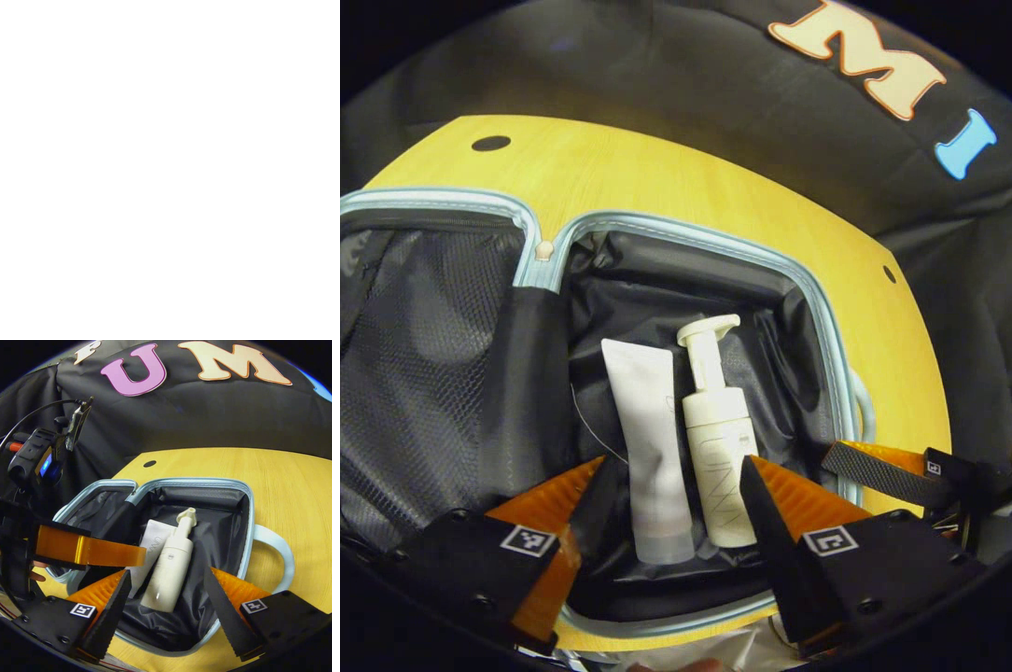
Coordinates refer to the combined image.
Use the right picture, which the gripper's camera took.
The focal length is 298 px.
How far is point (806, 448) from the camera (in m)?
0.213
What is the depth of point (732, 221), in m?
0.362
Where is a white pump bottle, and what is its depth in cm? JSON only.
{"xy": [720, 448], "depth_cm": 17.0}
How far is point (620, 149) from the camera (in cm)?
34.4
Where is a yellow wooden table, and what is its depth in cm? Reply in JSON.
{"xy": [659, 177], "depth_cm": 34.5}
